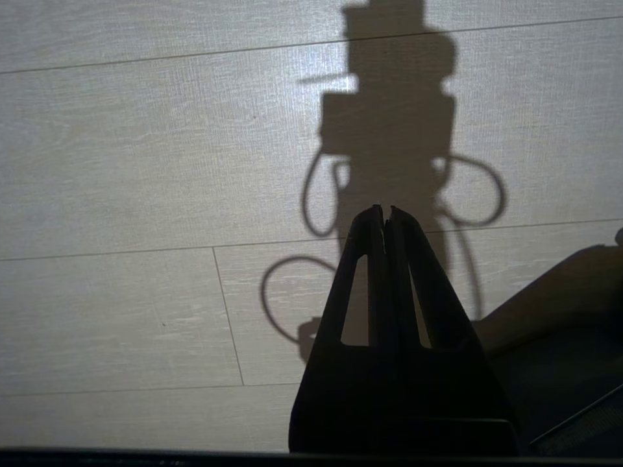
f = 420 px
**Question:** What distance is the spot at pixel (259, 354) from the camera at? Use cm. Leave out the unit.
**Answer:** 52.3

**Question:** What distance is the spot at pixel (215, 186) from the camera at? Use cm. Leave out the unit.
**Answer:** 45.0

**Question:** What distance is the spot at pixel (191, 332) from the camera at? Use cm. Leave out the unit.
**Answer:** 52.2

**Question:** What distance is the spot at pixel (561, 351) from the camera at? Use cm. Leave out the unit.
**Answer:** 42.8

**Question:** What distance is the spot at pixel (236, 296) from the camera at? Use cm. Leave out the unit.
**Answer:** 49.6

